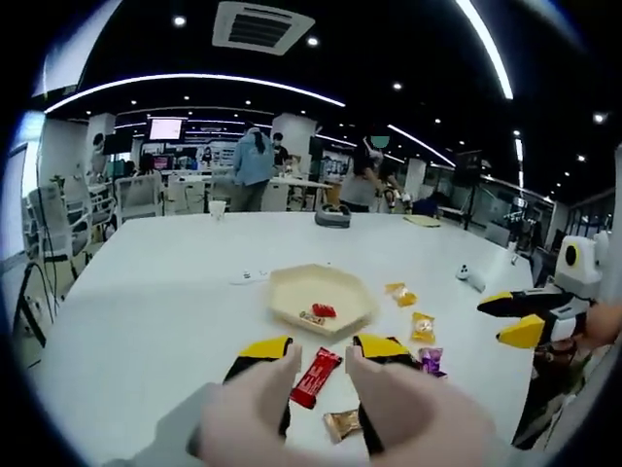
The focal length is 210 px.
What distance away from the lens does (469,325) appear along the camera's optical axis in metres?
0.346

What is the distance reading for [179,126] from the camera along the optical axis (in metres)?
1.887

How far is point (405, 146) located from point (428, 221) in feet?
15.116

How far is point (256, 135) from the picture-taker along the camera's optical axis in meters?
1.846

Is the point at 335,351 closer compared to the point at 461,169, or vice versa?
the point at 335,351

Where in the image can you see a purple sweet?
[431,362]

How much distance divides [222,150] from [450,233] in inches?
244.62

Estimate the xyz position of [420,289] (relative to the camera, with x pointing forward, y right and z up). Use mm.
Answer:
(490, 271, -131)

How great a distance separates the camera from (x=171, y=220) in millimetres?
713

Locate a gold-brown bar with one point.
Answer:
(341, 424)

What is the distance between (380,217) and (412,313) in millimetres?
1021

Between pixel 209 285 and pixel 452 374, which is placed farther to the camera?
pixel 209 285

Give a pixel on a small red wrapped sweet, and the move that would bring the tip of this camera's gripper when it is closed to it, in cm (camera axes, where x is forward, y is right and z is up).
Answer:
[324,310], offset (22.4, 1.2, -7.4)

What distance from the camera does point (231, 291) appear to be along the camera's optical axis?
1.248 feet

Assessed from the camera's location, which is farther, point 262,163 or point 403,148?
point 403,148

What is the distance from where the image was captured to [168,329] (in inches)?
9.56

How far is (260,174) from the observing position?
2.016 metres

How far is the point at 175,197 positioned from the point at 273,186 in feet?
4.373

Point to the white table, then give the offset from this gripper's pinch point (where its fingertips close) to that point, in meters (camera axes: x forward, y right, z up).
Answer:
[155, 311], offset (0.142, -0.289, -0.077)

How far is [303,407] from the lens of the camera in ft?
0.605

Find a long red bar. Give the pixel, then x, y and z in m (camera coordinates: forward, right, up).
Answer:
(317, 377), at (0.218, -0.002, -0.172)

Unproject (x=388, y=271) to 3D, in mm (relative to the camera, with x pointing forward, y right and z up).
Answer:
(571, 202, -92)
